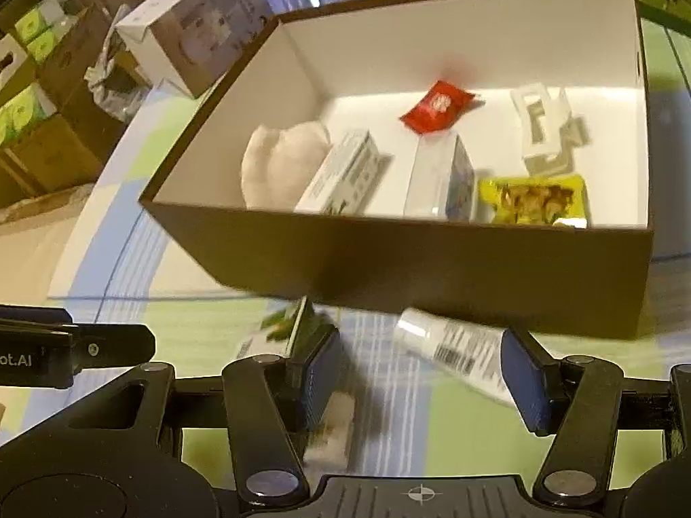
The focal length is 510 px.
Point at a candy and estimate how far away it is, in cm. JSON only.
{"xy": [521, 200], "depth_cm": 36.5}
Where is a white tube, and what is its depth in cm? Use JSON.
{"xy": [464, 350], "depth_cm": 30.8}
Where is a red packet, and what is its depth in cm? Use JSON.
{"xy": [446, 102], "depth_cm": 45.3}
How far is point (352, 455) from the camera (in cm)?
30.0
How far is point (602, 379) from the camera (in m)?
0.086
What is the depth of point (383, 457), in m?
0.293
